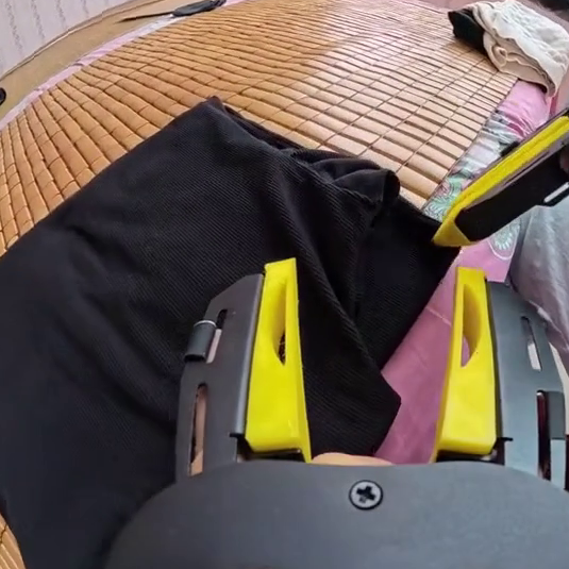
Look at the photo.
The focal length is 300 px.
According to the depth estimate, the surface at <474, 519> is 36 millimetres from the camera.
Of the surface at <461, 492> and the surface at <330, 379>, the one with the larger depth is the surface at <330, 379>.
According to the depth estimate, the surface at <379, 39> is 417 millimetres from the camera.
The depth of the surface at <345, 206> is 189 millimetres.
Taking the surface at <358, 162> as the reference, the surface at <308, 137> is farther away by 61 millimetres.
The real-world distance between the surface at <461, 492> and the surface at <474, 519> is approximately 6 millimetres.
